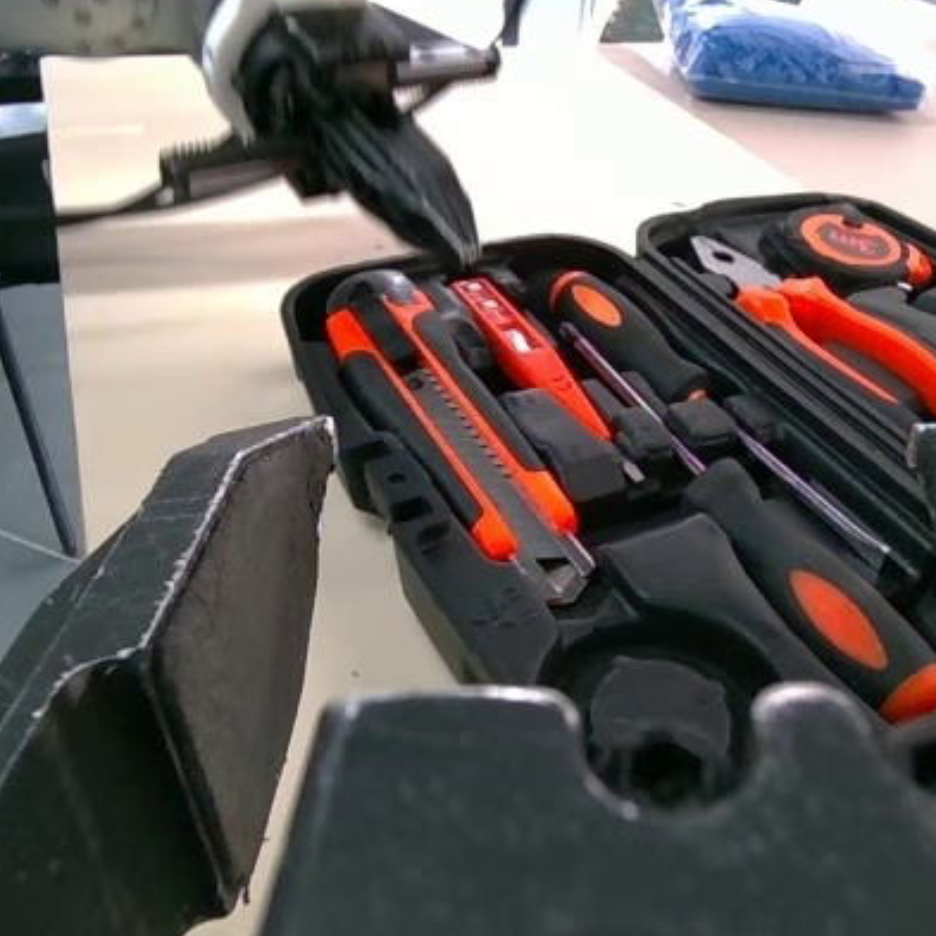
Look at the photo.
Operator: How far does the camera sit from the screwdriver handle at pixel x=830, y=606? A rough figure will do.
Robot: Around 24 cm
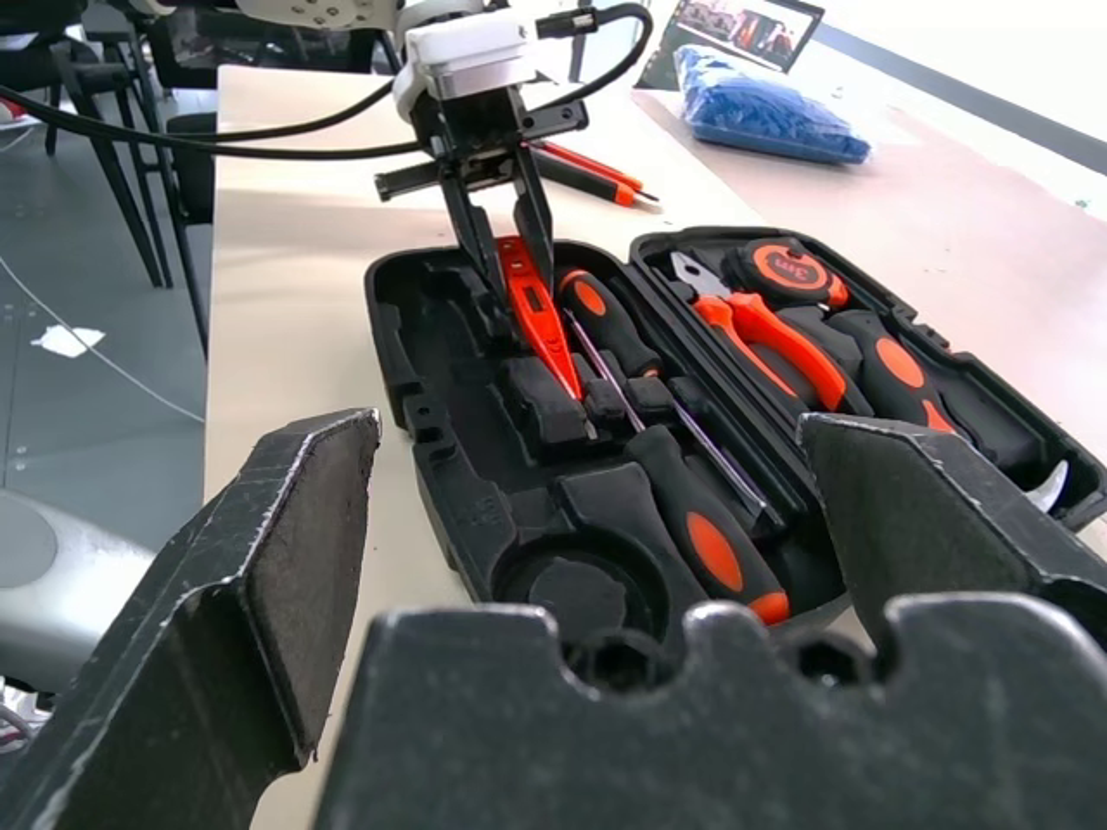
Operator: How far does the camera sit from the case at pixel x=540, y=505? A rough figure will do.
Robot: Around 25 cm
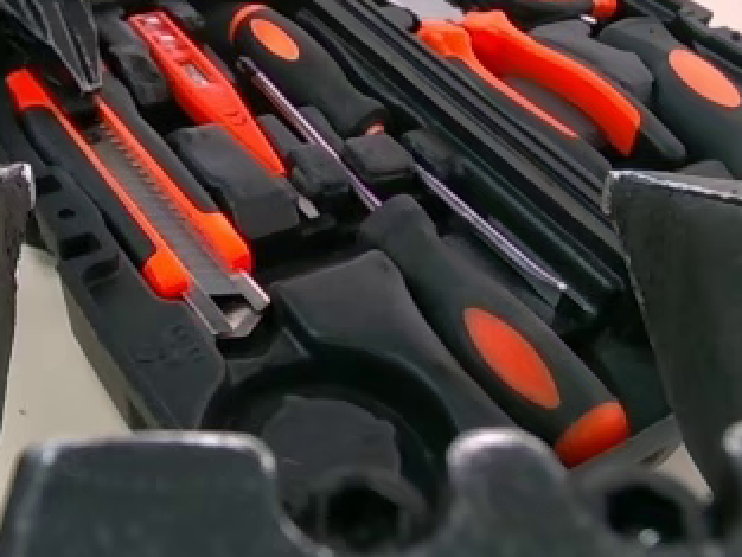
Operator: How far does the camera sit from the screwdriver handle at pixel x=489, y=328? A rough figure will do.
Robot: Around 24 cm
